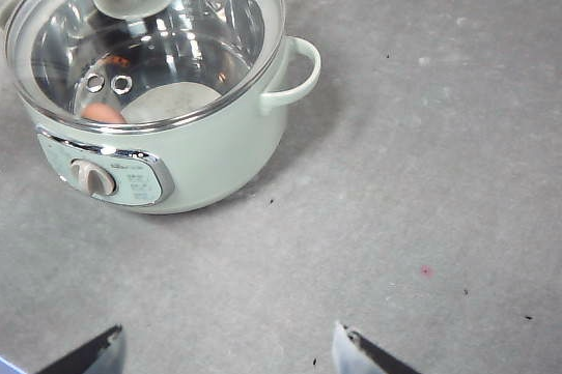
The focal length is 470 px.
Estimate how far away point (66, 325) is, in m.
0.423
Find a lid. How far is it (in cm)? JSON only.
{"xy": [146, 53], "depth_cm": 48.5}
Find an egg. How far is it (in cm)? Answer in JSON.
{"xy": [103, 113], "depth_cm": 43.0}
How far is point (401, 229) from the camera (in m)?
0.444
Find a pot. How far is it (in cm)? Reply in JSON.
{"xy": [198, 154], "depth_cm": 37.8}
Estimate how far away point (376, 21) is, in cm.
57.4
